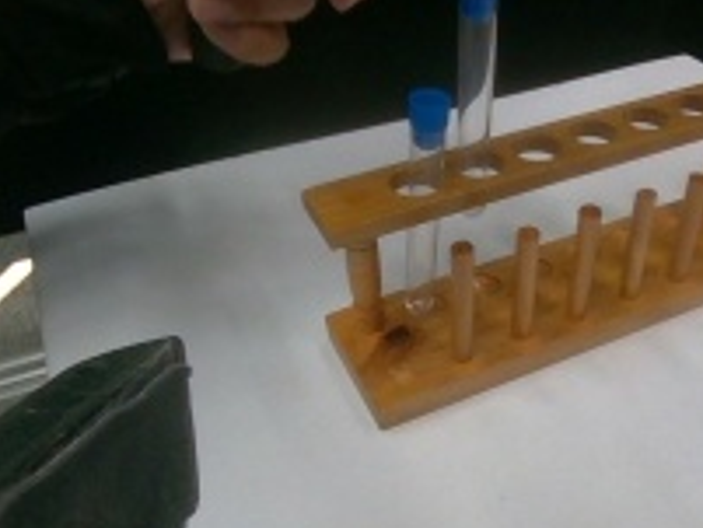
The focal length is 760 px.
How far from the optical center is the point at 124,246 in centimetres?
46.1

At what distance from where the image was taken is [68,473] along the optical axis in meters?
0.068

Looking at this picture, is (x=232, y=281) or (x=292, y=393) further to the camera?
(x=232, y=281)

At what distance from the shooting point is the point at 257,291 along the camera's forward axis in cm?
41.4

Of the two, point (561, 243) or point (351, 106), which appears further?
point (351, 106)

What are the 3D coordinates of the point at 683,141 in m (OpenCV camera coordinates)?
(0.155, -0.058, 0.339)

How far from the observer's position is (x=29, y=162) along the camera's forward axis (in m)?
1.363

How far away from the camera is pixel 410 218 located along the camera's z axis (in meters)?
0.307

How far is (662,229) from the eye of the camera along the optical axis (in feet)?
1.291

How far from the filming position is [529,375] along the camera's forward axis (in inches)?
13.34

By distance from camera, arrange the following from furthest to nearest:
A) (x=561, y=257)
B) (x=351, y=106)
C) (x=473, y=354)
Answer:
(x=351, y=106), (x=561, y=257), (x=473, y=354)

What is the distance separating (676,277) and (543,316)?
73mm

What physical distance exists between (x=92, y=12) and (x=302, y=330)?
16.2cm

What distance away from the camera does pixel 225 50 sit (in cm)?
34.5

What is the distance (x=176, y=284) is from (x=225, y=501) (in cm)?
15.0

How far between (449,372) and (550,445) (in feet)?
0.177

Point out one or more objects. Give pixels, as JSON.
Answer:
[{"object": "wooden rack", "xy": [557, 246]}]

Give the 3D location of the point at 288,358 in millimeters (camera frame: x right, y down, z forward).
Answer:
(-28, 45, 370)
